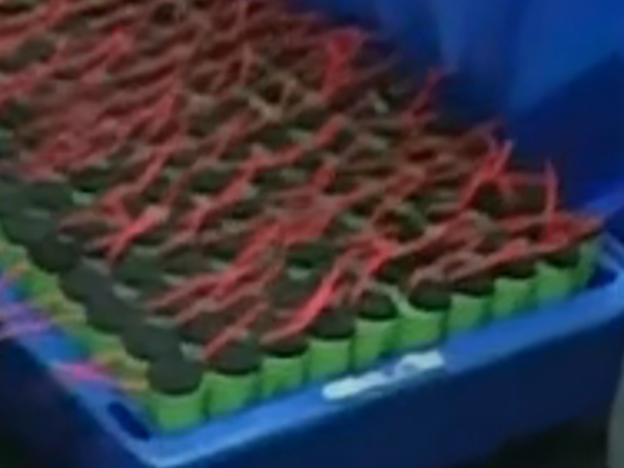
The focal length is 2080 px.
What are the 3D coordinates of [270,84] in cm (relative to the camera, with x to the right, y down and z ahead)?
(-1.6, -5.6, 78.7)

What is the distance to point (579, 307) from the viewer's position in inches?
27.77

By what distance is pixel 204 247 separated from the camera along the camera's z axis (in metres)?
0.683

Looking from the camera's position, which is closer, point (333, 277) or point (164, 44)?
point (333, 277)

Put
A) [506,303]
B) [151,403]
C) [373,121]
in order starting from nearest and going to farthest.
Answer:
1. [151,403]
2. [506,303]
3. [373,121]

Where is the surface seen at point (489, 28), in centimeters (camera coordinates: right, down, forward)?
(6.3, -7.4, 76.0)

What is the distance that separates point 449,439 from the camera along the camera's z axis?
2.289 feet

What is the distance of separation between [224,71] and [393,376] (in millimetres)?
178

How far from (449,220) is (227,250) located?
0.260 feet

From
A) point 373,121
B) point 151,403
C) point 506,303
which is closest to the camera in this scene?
point 151,403

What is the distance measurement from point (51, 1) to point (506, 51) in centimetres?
18.2

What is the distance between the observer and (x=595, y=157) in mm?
812

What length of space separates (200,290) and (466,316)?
8.8 cm

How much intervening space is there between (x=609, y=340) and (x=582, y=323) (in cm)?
1.6

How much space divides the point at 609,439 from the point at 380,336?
0.360 ft

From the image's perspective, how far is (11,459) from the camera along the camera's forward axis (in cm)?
72.2

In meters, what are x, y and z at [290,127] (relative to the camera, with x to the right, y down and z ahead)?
(-0.008, -0.039, 0.765)

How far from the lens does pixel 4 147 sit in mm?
736

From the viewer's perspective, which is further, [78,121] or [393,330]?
[78,121]

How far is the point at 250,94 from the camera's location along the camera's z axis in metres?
0.782

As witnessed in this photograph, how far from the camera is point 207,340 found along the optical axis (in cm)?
64.1

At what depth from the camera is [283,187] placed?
0.729 metres
